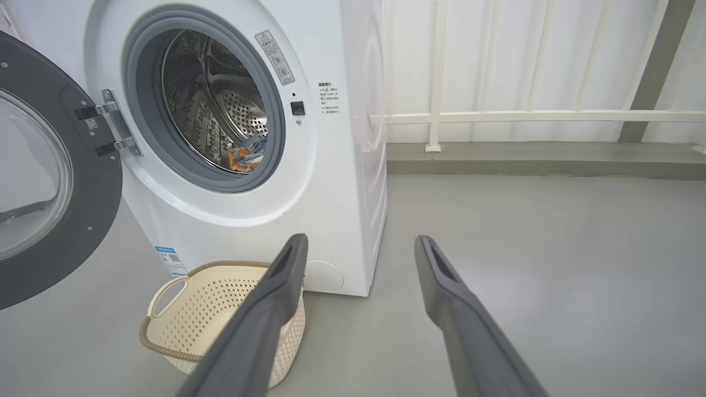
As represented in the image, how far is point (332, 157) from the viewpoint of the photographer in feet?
1.531

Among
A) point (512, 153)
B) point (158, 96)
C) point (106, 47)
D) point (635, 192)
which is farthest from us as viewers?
point (512, 153)

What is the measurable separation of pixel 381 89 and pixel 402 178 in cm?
62.6

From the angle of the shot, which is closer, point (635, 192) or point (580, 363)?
point (580, 363)

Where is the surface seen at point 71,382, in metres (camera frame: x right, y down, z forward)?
(-0.593, 0.397, 0.528)

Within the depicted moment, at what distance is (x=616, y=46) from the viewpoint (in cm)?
100.8

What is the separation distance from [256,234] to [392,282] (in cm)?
35.8

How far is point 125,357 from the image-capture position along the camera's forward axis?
575mm

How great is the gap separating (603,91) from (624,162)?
307 millimetres

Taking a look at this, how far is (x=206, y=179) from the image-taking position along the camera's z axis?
57.8 centimetres

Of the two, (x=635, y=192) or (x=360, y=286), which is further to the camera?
(x=635, y=192)

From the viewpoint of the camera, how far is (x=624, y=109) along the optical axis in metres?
1.081

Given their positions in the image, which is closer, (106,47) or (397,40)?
(106,47)

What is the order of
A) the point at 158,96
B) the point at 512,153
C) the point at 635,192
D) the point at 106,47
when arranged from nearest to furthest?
the point at 106,47 < the point at 158,96 < the point at 635,192 < the point at 512,153

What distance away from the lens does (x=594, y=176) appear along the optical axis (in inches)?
43.59

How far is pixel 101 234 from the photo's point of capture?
0.526 metres

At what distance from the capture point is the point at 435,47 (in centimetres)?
103.7

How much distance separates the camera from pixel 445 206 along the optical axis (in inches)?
39.74

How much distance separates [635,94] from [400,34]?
38.83 inches

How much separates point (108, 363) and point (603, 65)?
1.847 meters

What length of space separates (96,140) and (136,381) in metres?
0.485

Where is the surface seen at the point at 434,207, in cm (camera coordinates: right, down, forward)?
(30.4, 4.6, 100.9)

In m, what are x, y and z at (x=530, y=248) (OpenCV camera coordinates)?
(0.505, 0.151, 0.760)
